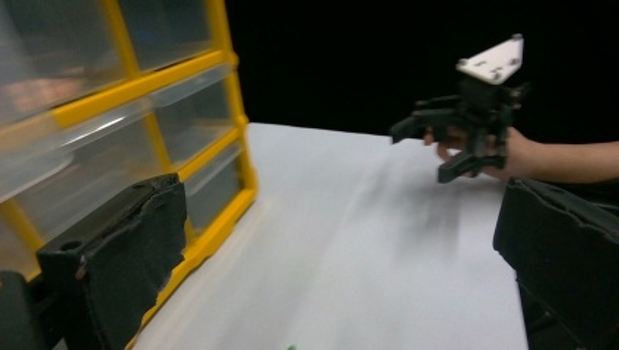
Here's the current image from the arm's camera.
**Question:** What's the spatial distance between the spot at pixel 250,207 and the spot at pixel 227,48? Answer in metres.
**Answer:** 0.214

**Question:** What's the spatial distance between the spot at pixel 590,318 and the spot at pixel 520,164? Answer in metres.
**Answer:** 0.399

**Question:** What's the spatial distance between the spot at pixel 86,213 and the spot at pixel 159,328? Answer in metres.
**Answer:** 0.134

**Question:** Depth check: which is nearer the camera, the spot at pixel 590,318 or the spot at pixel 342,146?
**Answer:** spot at pixel 590,318

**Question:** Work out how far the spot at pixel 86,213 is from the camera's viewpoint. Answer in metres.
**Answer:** 0.244

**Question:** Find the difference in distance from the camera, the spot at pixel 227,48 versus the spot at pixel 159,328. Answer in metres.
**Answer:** 0.057

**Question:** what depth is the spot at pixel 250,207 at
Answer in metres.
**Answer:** 0.455

